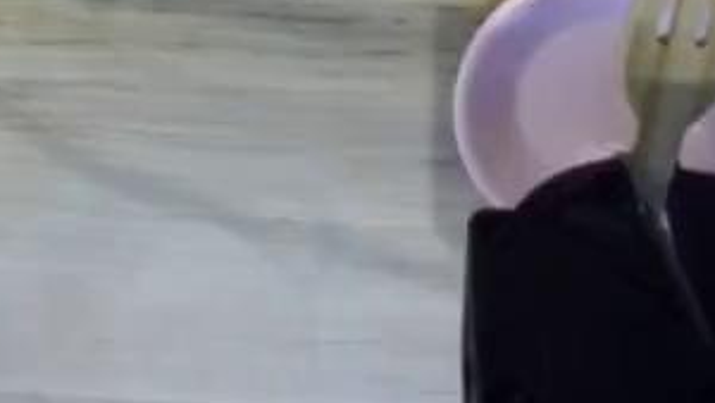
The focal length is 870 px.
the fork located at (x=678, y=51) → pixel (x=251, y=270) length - 14.0 centimeters
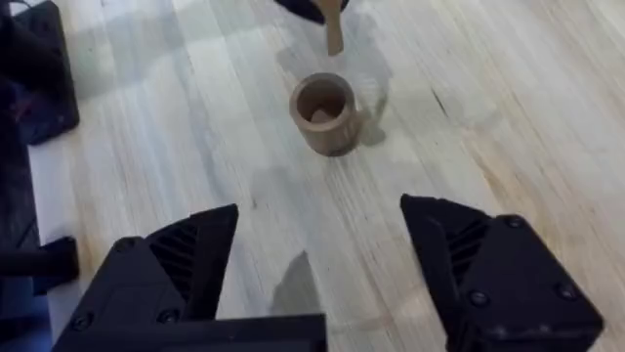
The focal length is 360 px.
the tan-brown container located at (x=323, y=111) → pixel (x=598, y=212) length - 25.7 centimeters
